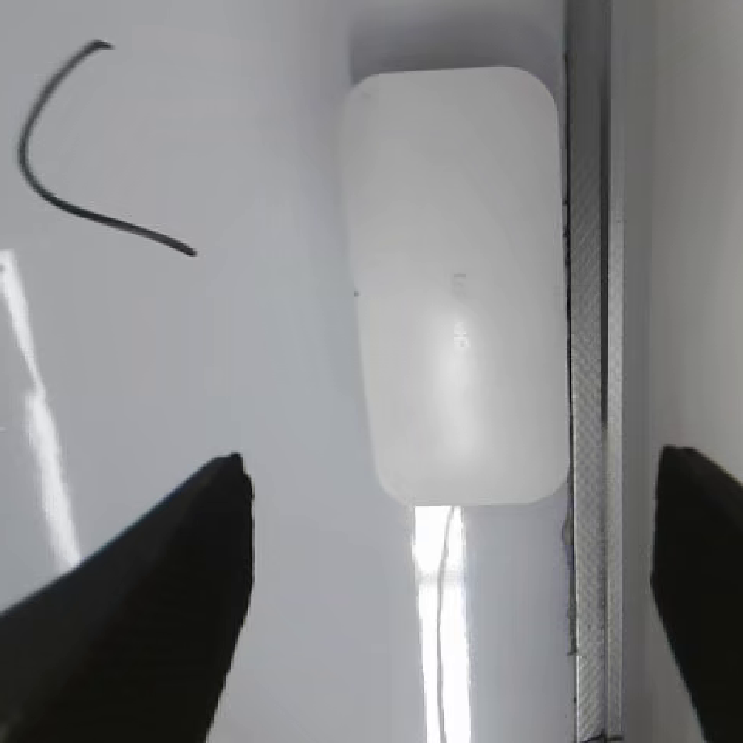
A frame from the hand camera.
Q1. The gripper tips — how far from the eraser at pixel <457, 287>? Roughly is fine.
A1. 0.11 meters

